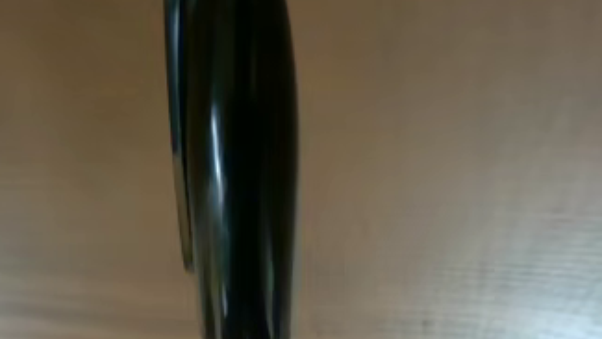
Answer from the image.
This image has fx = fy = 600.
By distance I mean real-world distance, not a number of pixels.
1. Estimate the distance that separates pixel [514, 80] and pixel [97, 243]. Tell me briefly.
About 16.3 cm.
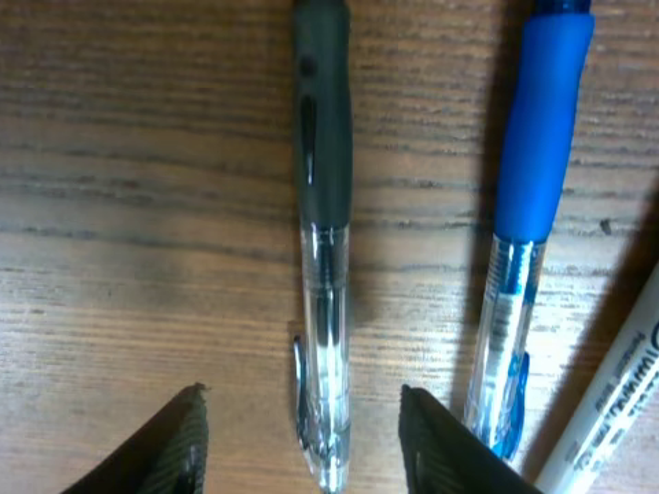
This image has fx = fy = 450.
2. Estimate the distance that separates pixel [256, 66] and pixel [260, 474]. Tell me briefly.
About 11.6 cm.
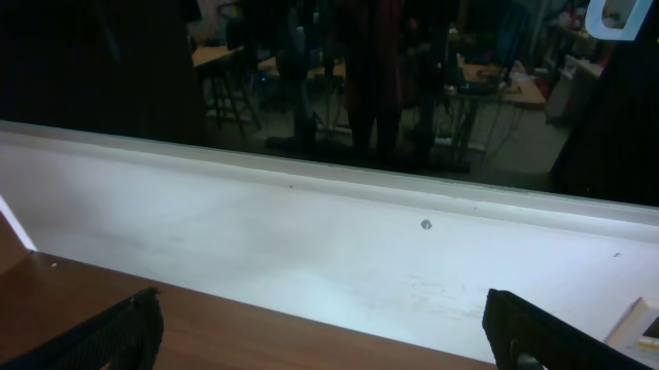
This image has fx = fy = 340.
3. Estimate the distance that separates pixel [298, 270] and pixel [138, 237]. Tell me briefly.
About 40.2 cm.
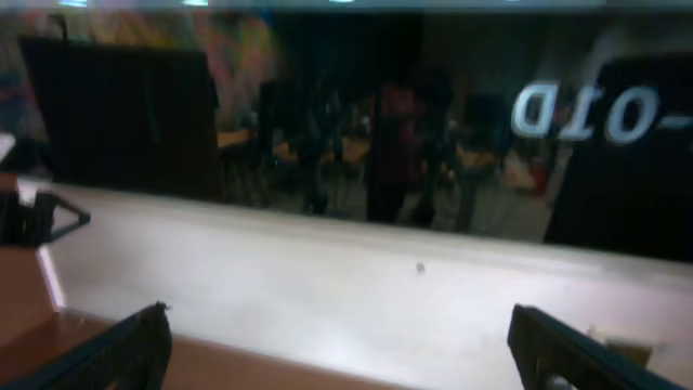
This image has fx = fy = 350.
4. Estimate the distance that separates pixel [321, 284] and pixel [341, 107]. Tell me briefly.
About 39.3 cm.
